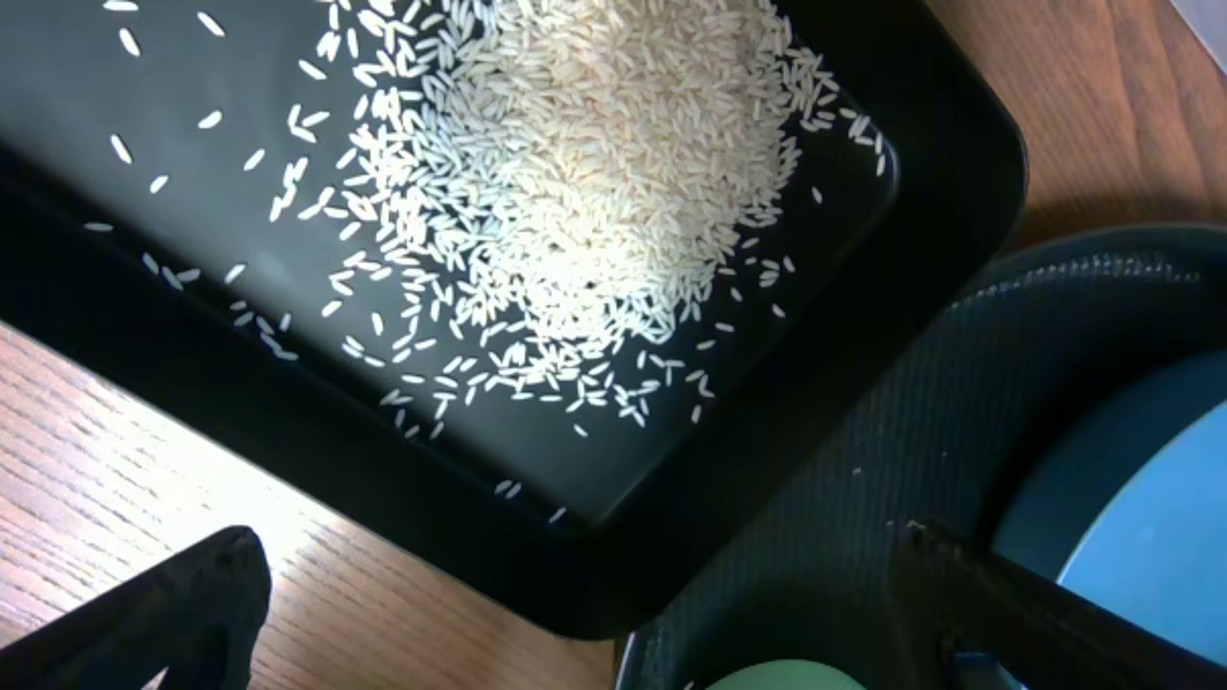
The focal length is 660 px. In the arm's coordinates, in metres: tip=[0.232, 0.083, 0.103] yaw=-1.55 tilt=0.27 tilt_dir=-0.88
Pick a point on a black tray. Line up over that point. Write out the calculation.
Black tray: at (35, 86)
Going straight down, the gripper lands at: (502, 332)
Error right in the picture ≈ -0.111 m
Error up in the picture ≈ 0.068 m
Picture right, in the arm's axes = (cos(yaw), sin(yaw)) = (cos(-1.55), sin(-1.55)) = (0.021, -1.000)
Picture up, in the arm's axes = (-sin(yaw), cos(yaw)) = (1.000, 0.021)
Move = error right · picture right + error up · picture up = -0.111 · (0.021, -1.000) + 0.068 · (1.000, 0.021) = (0.066, 0.112) m
Goal = tip + move = (0.232, 0.083) + (0.066, 0.112) = (0.298, 0.195) m
Distance to move = √(0.066² + 0.112²) = 0.130 m
Already lined up (within 0.02 m)? 0.130 ≥ 0.02, so no
